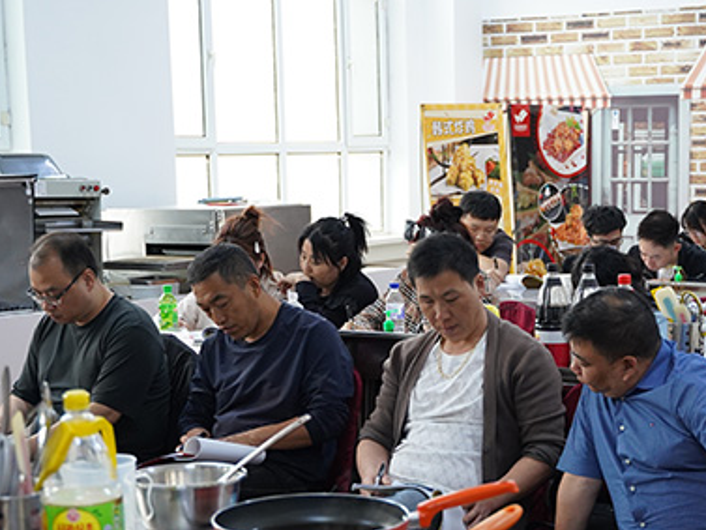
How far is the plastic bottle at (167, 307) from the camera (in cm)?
615.6
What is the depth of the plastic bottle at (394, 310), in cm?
570.7
